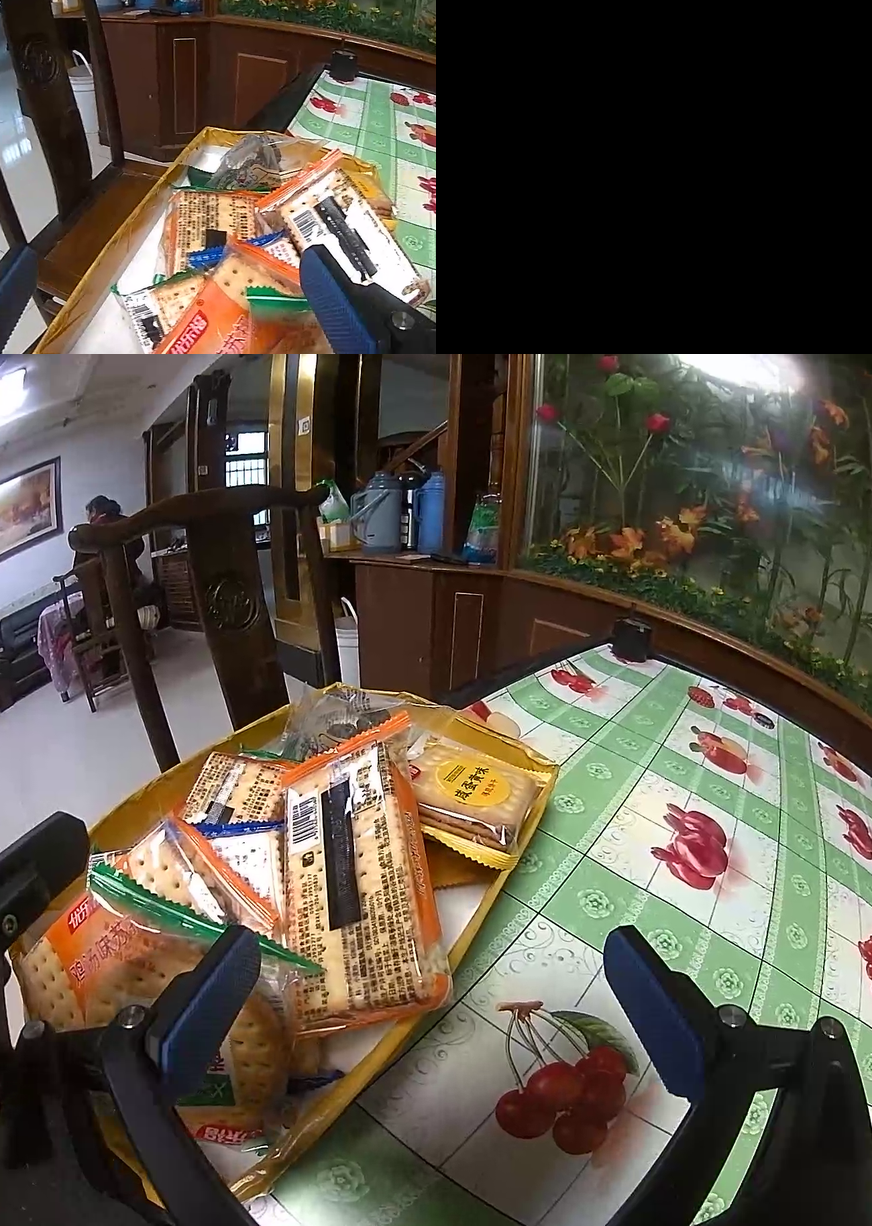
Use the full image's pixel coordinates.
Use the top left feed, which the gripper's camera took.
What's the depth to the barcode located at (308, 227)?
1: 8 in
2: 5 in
1: 8 in

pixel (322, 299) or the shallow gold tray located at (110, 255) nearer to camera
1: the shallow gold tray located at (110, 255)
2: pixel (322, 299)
2: pixel (322, 299)

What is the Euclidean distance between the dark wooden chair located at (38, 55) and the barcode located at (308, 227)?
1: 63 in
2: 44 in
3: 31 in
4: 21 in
4: 21 in

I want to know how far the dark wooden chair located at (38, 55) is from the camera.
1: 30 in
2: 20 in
2: 20 in

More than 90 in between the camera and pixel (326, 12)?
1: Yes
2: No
2: No

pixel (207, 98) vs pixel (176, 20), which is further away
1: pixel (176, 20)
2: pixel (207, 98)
2: pixel (207, 98)

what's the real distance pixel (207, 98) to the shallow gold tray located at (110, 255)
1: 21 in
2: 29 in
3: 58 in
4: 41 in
3: 58 in

